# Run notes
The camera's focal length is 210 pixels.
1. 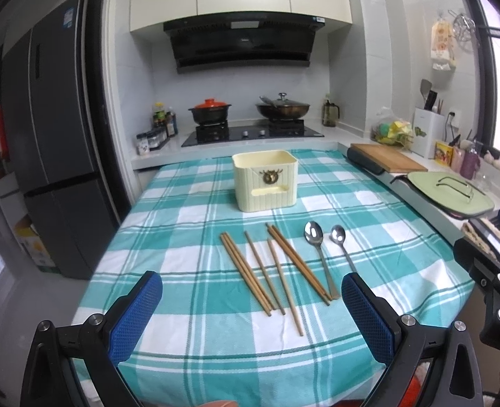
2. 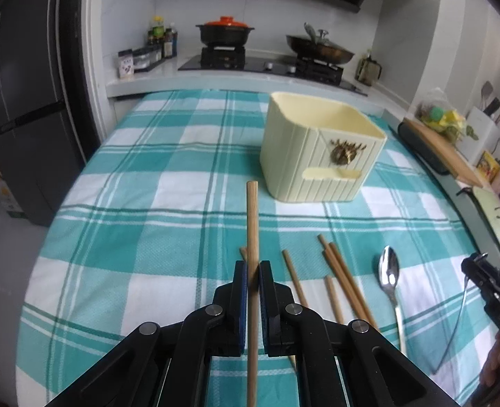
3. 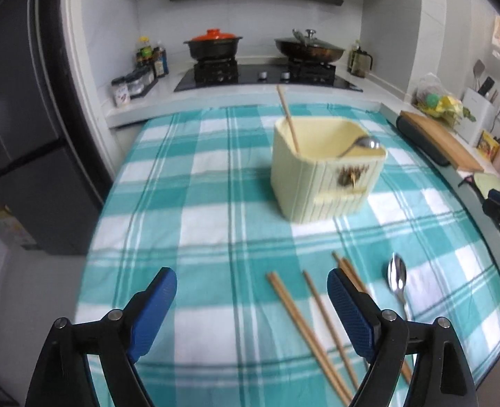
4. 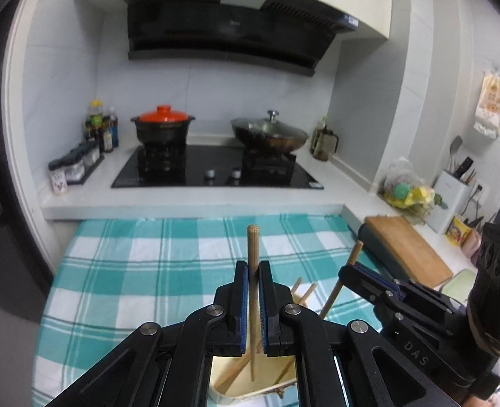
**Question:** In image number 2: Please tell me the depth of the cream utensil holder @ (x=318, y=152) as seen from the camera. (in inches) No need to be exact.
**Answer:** 10

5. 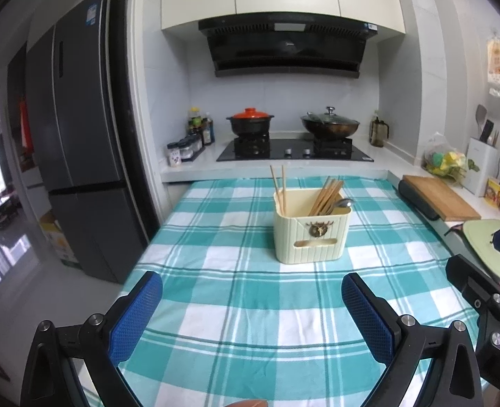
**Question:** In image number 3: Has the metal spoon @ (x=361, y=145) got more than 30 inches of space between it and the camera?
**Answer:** No

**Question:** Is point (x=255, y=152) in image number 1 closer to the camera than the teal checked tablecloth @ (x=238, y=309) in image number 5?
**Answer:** No

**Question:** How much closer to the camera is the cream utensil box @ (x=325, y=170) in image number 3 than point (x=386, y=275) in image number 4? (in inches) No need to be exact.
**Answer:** 10

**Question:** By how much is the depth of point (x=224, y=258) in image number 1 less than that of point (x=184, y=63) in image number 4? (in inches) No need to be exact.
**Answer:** 16

